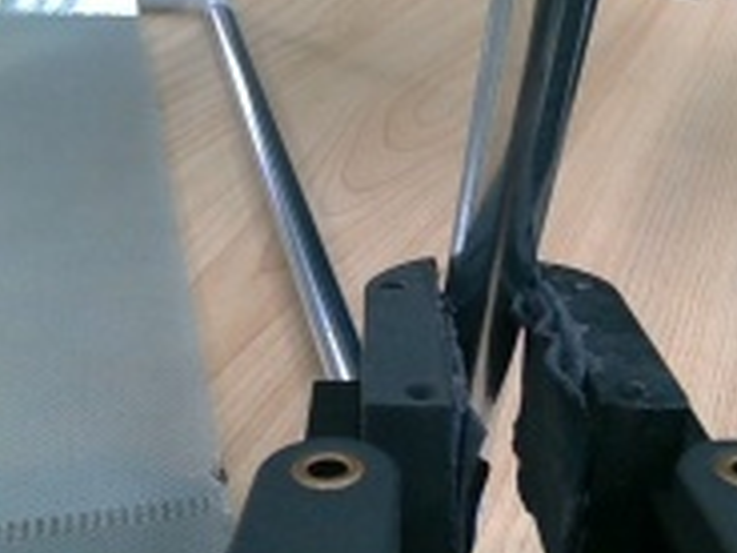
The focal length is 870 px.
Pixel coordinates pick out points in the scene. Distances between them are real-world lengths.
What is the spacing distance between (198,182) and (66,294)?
5.7cm

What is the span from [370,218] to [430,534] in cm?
16.3

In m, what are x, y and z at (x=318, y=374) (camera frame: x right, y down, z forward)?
(-0.011, 0.021, 0.186)

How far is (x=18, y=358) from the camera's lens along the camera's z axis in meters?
0.180

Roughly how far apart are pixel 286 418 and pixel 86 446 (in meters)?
0.038

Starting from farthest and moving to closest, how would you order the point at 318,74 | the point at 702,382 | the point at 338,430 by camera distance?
the point at 318,74, the point at 702,382, the point at 338,430

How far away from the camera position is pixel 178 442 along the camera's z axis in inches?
6.56

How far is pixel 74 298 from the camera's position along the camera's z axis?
0.646ft

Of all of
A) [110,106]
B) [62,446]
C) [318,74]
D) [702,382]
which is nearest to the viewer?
[62,446]

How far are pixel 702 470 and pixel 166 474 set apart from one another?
0.112 meters

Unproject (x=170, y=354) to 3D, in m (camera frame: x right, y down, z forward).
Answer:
(-0.042, 0.017, 0.186)

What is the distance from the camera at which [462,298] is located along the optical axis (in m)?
0.098

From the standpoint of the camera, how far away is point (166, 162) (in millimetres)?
248

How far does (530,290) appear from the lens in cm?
9.7

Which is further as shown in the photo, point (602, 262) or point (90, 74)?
point (90, 74)

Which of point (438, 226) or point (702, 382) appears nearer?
point (702, 382)

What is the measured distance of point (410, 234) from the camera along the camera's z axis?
0.763ft

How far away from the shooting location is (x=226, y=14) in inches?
13.23

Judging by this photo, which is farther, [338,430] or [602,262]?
[602,262]

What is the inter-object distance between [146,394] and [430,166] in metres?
0.122

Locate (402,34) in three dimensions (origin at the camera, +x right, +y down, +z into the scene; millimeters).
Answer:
(14, -94, 344)

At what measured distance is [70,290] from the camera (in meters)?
0.199

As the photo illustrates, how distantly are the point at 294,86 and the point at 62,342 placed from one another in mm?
141
